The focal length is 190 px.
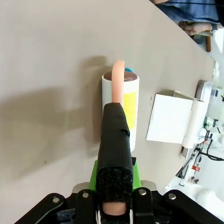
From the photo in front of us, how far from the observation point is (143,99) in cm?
35.2

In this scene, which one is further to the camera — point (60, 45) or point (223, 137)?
point (223, 137)

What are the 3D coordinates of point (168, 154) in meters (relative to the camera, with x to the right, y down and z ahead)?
(0.190, 0.142, 0.625)

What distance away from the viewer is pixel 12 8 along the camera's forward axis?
0.12 m

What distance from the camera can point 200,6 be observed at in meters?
0.51

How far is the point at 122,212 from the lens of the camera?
3.72 inches

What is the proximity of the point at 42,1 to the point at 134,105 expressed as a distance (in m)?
0.15

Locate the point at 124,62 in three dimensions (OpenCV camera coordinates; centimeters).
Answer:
(1.9, -7.1, 27.3)

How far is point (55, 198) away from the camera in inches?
3.62

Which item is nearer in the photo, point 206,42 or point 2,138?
point 2,138

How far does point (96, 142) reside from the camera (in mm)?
271

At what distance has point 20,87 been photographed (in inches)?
6.06

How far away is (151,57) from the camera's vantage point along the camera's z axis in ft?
1.10

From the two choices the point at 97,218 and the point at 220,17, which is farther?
the point at 220,17

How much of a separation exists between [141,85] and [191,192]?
954 mm

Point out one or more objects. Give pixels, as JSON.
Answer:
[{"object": "lint roller", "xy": [123, 98]}]

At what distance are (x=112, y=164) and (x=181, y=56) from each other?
17.84 inches

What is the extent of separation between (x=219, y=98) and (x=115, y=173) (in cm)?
241.1
